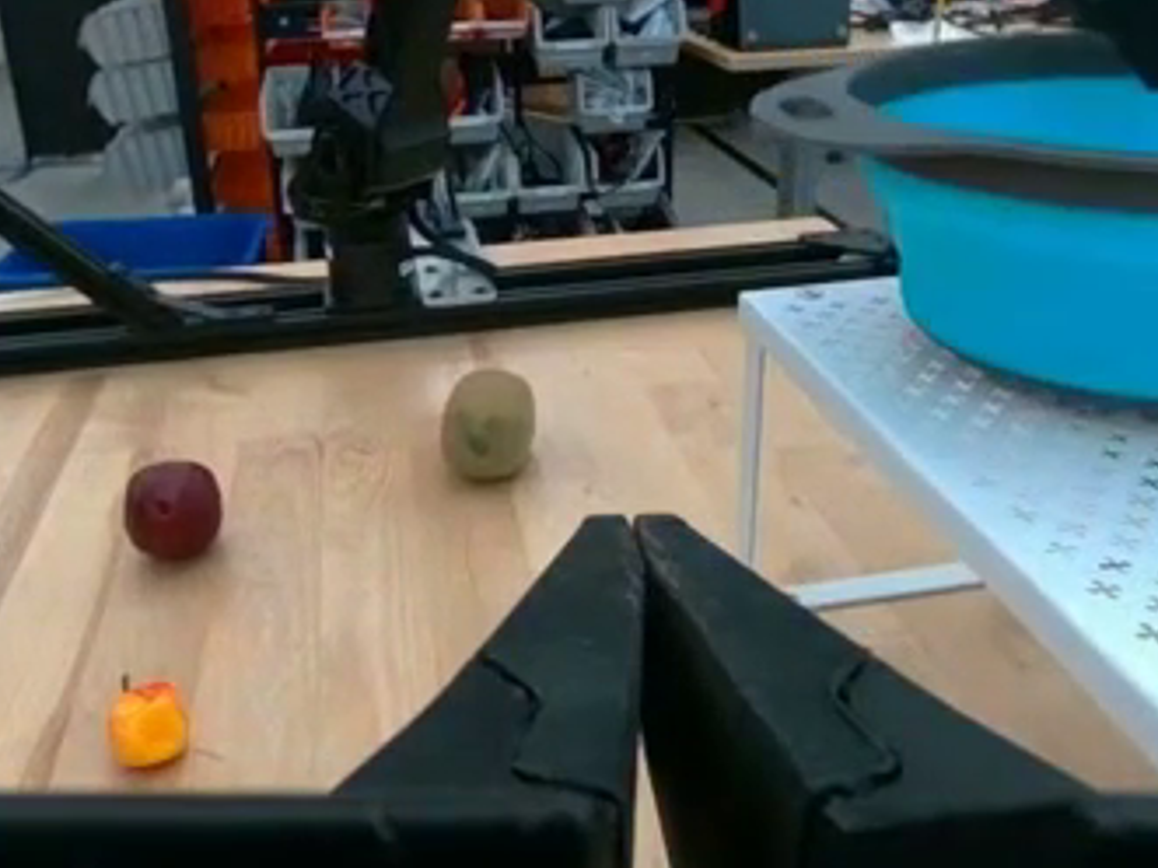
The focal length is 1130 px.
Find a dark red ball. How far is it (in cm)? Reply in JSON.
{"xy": [173, 502], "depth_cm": 50.5}
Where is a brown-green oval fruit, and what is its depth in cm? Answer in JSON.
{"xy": [491, 400], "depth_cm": 56.7}
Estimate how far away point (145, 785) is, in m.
0.391
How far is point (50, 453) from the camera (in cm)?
63.0
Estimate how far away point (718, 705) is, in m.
0.073
